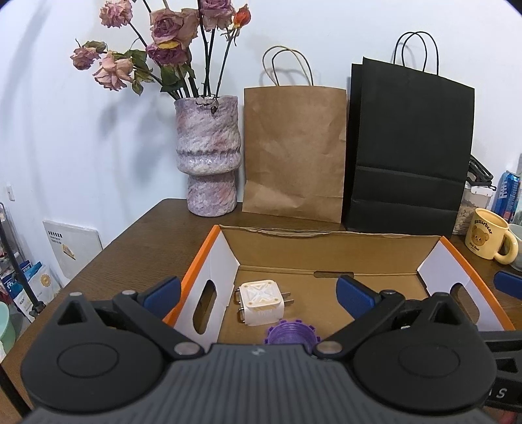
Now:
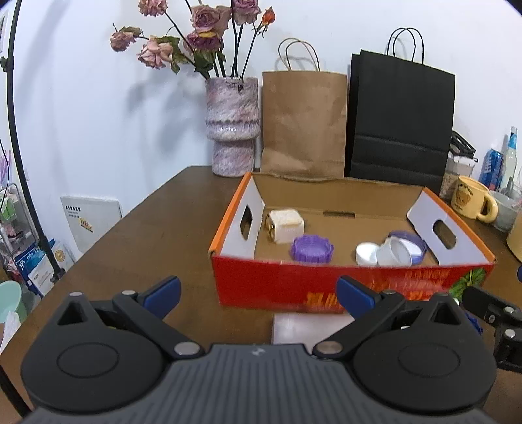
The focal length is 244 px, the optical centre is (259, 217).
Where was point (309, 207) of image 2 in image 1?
[296, 267]
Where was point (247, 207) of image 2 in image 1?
[209, 281]
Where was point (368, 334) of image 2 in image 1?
on the gripper
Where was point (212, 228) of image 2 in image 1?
hidden
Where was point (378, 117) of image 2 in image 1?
[384, 142]
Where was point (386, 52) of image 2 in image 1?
[392, 61]
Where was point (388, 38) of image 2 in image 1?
[394, 44]
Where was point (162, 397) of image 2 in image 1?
on the gripper
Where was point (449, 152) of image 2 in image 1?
[466, 182]
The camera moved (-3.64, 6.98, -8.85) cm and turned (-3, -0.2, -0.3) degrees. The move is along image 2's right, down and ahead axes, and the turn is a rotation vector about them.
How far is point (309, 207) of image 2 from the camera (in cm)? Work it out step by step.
Match in image 1: (296, 267)
Lens distortion: small
Corrected for the turn = (296, 267) rotated by (3, 0.2, 0.3) degrees = (296, 254)
Disparity in y = 254 - 207 = 47 px
Pixels from centre = 254 - 217 = 37 px
Depth = (focal length × move down - pixels from centre × move ahead) / disparity = (244 × 6.98 - 37 × (-8.85)) / 47 = (1703.12 - (-327.45)) / 47 = 2030.57 / 47 = 43.2 cm
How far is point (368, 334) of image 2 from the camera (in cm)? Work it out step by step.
Match in image 1: it moves with the camera, so can't triangulate
Depth by eye ≈ 6.4 cm
